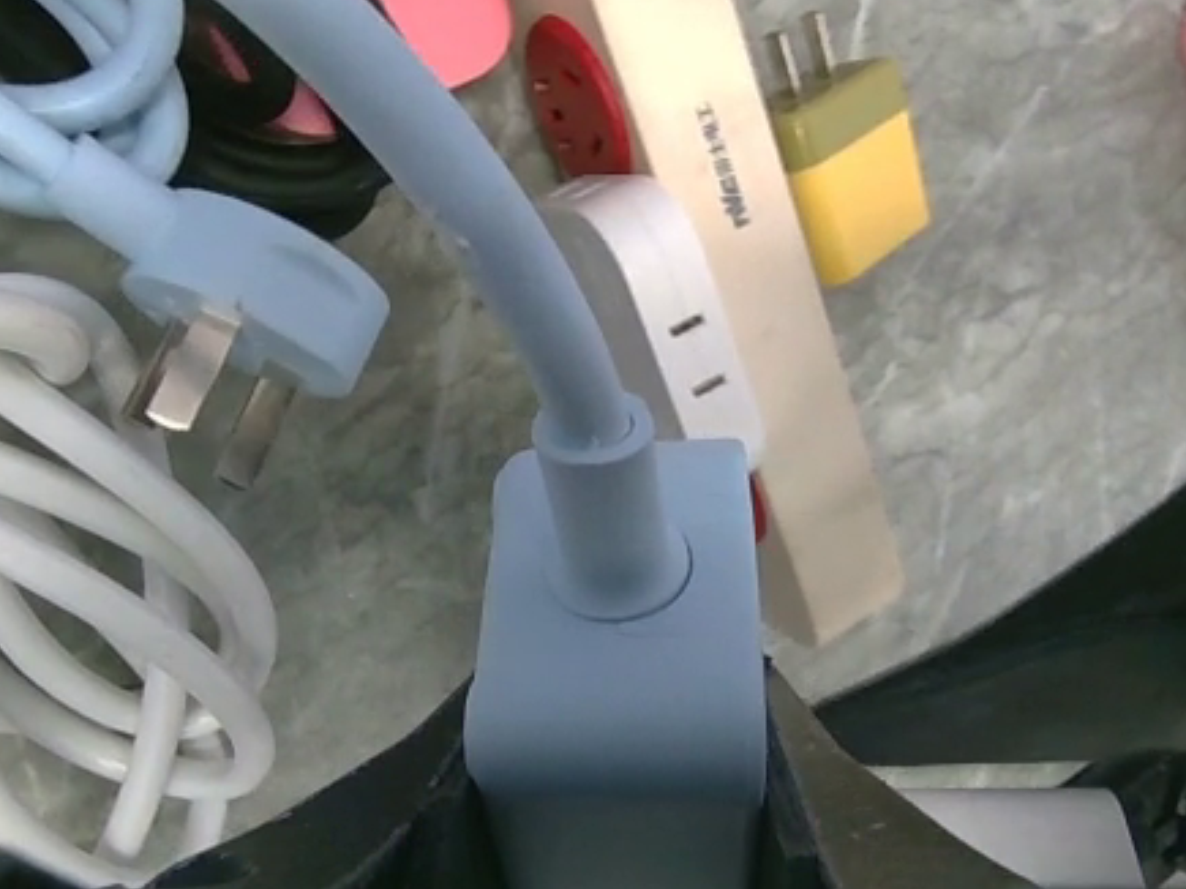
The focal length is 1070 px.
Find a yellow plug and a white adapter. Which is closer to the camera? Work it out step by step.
Yellow plug: pixel (843, 129), depth ~ 25.8 cm
White adapter: pixel (631, 246), depth ~ 19.2 cm
Comparison: 19.2 < 25.8
Answer: white adapter
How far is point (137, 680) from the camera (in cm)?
20.9
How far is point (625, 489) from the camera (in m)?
0.10
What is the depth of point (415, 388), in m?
0.23
